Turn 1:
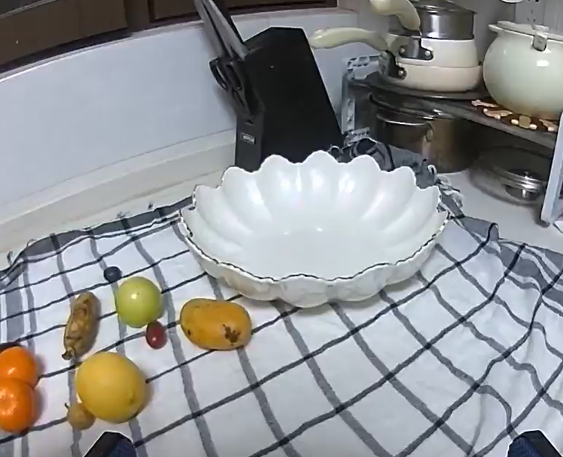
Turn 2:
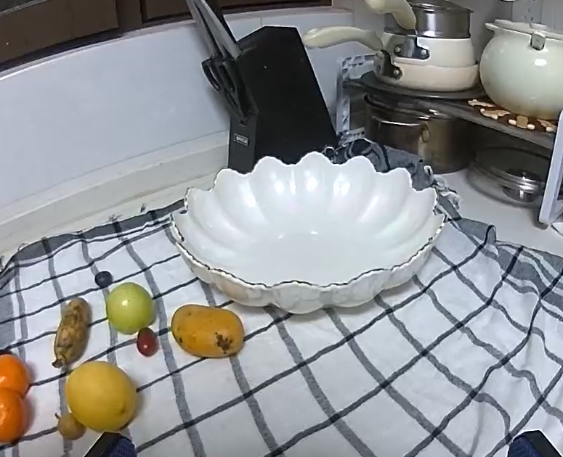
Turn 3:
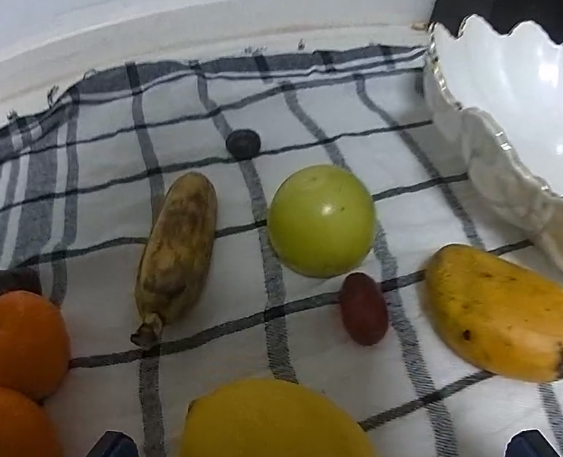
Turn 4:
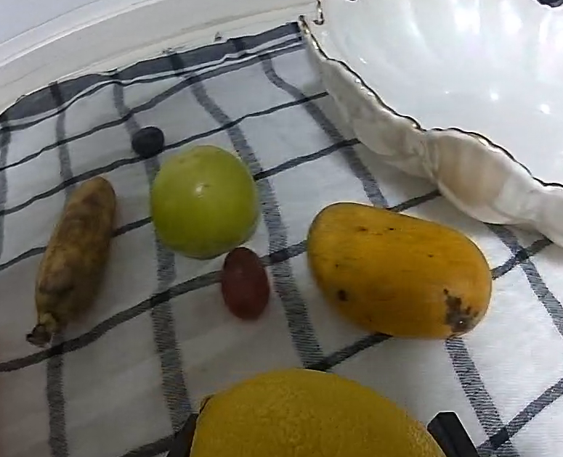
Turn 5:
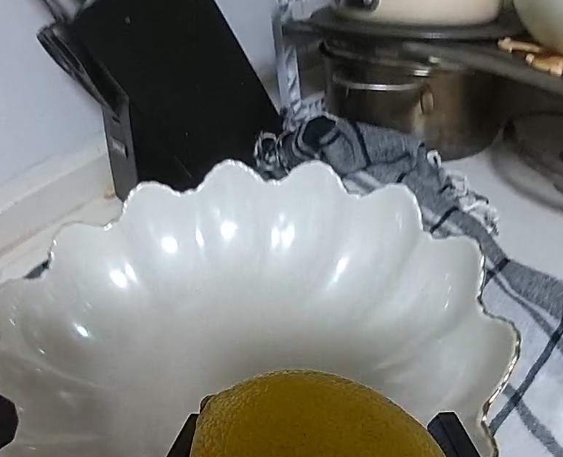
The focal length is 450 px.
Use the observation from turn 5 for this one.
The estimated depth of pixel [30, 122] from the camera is 39.8cm.
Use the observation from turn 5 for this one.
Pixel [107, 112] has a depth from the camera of 37.6cm.
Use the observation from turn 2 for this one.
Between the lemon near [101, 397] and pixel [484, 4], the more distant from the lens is pixel [484, 4].
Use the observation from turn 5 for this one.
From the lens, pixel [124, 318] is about 28.6cm away.
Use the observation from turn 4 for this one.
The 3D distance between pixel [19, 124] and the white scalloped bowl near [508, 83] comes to 39.0cm.
